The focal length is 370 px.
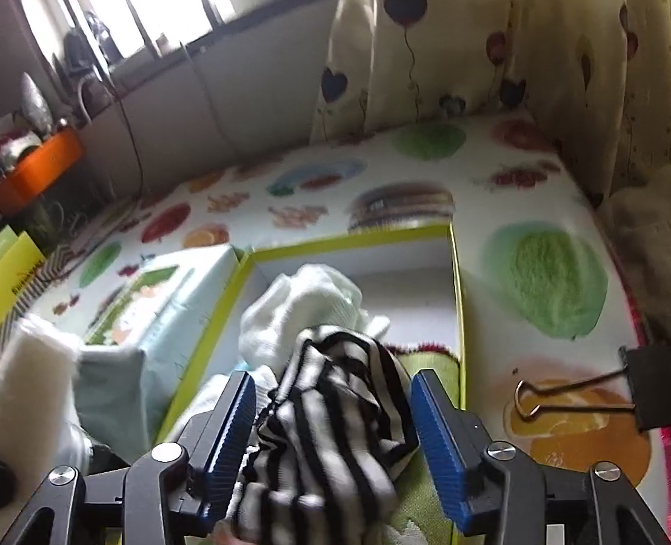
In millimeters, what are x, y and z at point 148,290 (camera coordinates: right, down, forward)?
(-126, 12, 229)

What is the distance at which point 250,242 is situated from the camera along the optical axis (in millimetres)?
362

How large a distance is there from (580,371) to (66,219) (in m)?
0.885

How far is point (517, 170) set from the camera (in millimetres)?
304

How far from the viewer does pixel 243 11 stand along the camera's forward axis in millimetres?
460

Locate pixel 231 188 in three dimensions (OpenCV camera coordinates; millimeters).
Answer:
(-143, -117, 494)

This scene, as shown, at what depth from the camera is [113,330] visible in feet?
0.667

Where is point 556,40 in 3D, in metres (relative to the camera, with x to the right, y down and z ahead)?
(0.288, -0.304, 0.352)

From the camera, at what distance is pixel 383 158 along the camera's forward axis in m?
0.406

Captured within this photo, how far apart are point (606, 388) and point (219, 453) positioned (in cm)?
17.9

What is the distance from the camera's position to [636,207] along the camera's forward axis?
0.394 metres

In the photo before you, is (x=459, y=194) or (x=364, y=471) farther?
(x=459, y=194)

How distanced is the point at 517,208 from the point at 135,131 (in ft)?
2.177

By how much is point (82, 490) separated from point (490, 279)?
23.5 cm

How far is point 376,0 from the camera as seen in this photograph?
321 mm

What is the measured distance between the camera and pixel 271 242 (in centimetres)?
35.3

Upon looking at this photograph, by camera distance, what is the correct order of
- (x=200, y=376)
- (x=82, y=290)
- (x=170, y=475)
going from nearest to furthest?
(x=170, y=475) → (x=200, y=376) → (x=82, y=290)

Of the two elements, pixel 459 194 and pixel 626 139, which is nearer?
pixel 459 194

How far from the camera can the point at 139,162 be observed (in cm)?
64.4

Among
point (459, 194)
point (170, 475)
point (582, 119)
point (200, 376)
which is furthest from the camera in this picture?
point (582, 119)

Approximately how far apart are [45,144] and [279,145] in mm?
500

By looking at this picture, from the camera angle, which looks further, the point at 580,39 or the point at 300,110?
the point at 300,110

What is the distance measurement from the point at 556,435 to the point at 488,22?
1.312 ft
